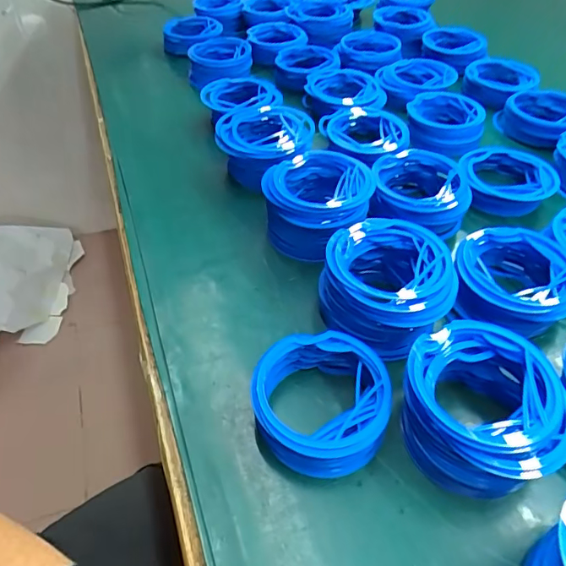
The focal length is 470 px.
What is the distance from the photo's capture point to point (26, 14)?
99.7 centimetres

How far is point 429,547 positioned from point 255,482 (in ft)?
0.388

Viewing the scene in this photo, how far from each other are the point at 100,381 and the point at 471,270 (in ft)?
3.846

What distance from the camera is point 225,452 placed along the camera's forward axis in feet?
1.118

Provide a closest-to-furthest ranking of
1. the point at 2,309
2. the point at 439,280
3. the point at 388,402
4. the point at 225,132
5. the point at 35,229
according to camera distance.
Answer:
the point at 388,402 < the point at 439,280 < the point at 225,132 < the point at 2,309 < the point at 35,229

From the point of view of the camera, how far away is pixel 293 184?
49.8 cm

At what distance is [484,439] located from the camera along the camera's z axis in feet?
0.971

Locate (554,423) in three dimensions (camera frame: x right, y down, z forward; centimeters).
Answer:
(17.3, 8.9, 30.0)

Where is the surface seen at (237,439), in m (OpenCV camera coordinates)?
(-0.033, 0.114, 0.346)

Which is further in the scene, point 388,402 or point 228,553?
point 388,402

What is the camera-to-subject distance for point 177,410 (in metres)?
0.364

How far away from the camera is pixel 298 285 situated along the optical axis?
0.442 meters

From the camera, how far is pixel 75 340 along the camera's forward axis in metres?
1.348

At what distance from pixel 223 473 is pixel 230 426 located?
0.035 m

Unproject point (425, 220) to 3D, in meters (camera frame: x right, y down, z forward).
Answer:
(0.143, -0.063, 0.476)

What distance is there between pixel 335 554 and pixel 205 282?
10.45 inches

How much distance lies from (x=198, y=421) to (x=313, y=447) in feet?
0.318

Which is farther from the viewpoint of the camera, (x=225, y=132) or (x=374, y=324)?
(x=225, y=132)

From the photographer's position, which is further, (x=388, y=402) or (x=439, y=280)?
(x=439, y=280)

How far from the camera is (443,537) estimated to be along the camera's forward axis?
1.000 ft

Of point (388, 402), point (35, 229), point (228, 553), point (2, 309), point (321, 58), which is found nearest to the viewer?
point (228, 553)

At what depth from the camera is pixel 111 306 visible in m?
1.798

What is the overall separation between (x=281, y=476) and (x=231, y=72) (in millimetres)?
596
